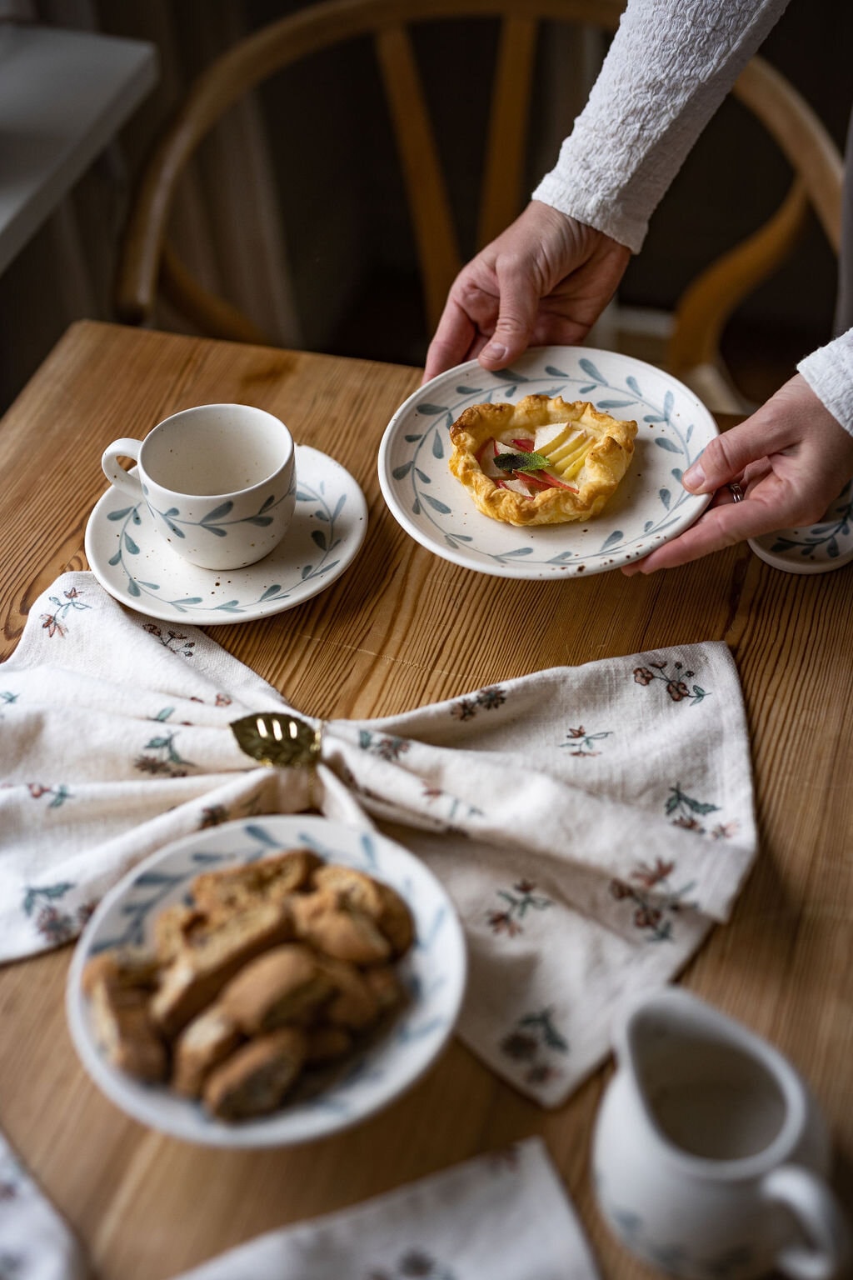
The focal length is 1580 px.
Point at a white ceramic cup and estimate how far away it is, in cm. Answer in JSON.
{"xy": [214, 482], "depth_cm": 92.0}
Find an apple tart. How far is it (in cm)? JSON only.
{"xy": [540, 458], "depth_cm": 92.3}
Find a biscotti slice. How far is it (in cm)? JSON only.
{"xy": [216, 962], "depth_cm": 65.8}
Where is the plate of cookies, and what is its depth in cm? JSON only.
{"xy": [266, 983], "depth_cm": 64.5}
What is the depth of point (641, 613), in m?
0.889
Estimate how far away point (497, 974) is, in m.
0.719
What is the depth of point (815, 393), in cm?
86.9
